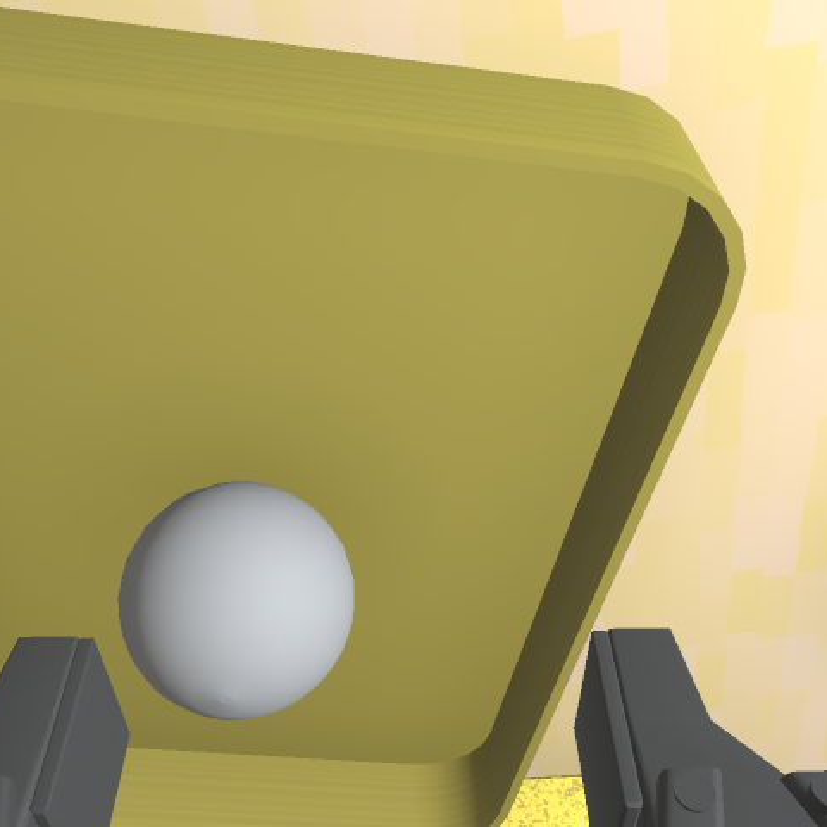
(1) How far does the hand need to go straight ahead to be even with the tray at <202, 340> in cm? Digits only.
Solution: 13.1
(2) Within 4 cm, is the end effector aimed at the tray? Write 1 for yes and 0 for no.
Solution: 0
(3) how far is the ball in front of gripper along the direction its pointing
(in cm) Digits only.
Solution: 7.7
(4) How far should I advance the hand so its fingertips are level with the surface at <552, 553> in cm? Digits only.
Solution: 13.3
